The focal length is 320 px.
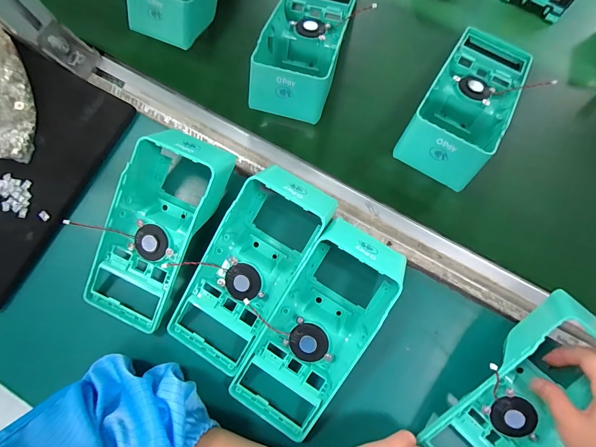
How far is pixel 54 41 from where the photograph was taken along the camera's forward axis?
36.4 cm

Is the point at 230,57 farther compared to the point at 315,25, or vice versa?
the point at 230,57

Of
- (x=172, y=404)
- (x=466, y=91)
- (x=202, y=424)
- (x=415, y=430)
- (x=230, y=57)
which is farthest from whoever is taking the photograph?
(x=230, y=57)

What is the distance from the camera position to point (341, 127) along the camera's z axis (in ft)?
1.174

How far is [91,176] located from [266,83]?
0.693 feet

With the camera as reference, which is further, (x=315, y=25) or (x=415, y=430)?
(x=315, y=25)

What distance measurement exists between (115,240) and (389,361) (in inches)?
11.34

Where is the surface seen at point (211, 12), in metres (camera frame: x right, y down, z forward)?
(-0.101, -0.244, 0.375)

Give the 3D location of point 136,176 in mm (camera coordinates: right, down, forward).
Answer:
(-157, -45, 313)

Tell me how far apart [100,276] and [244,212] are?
0.516 feet

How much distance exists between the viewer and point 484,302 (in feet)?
1.031

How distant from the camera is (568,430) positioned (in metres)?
0.244

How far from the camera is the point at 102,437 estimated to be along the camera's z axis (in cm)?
23.0

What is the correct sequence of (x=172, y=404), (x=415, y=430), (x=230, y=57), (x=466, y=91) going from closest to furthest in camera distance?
(x=172, y=404), (x=415, y=430), (x=466, y=91), (x=230, y=57)

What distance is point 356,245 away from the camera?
0.912 feet

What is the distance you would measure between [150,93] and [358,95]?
9.43 inches

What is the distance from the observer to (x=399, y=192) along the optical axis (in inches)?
13.73

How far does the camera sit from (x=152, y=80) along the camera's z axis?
0.390 meters

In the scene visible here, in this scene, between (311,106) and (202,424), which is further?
(311,106)

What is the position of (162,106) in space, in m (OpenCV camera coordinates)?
(-0.155, -0.134, 0.370)

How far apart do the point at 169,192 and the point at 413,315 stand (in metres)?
0.281

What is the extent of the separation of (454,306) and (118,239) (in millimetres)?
330

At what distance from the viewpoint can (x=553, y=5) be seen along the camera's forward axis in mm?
369
